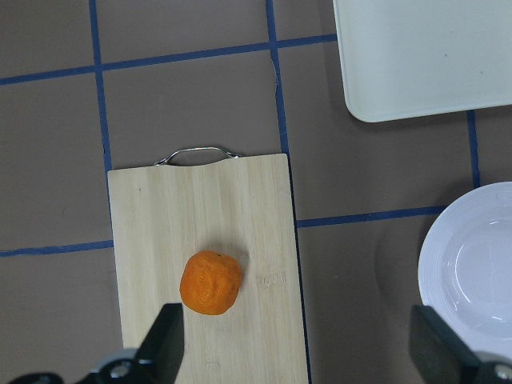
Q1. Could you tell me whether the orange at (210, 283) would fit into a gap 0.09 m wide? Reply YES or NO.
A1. YES

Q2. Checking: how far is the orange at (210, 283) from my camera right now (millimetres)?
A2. It's 428 mm away.

